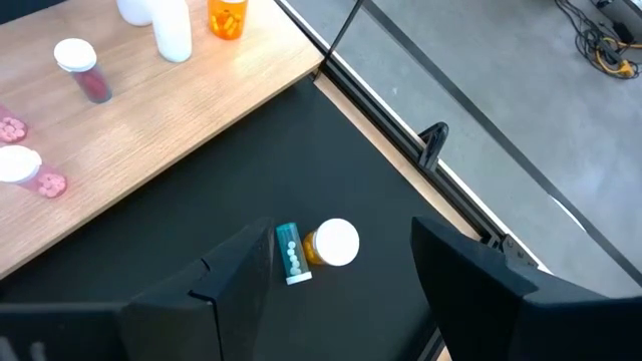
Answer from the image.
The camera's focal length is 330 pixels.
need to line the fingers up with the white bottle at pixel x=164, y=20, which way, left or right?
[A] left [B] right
[A] left
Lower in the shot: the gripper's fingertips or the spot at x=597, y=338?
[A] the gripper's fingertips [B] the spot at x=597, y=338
[B] the spot at x=597, y=338
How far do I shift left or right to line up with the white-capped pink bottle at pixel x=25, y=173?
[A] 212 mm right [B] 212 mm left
[B] 212 mm left
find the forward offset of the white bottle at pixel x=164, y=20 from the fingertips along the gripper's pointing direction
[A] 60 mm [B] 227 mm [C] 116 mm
[B] 227 mm
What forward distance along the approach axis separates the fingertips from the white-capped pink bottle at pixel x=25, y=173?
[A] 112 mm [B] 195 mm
[A] 112 mm
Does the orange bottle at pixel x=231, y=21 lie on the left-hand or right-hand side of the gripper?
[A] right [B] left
[B] left
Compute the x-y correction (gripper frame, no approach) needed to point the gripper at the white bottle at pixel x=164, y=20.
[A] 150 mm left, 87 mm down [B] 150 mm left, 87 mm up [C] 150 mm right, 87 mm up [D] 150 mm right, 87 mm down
[B] 150 mm left, 87 mm up
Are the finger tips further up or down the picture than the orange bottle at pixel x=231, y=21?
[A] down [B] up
[A] down
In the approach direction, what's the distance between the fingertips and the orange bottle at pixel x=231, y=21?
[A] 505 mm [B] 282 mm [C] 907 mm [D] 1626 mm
[B] 282 mm
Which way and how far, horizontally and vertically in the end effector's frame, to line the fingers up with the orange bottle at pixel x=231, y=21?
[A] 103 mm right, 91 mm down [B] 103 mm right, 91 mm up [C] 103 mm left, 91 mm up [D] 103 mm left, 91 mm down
[C] 103 mm left, 91 mm up
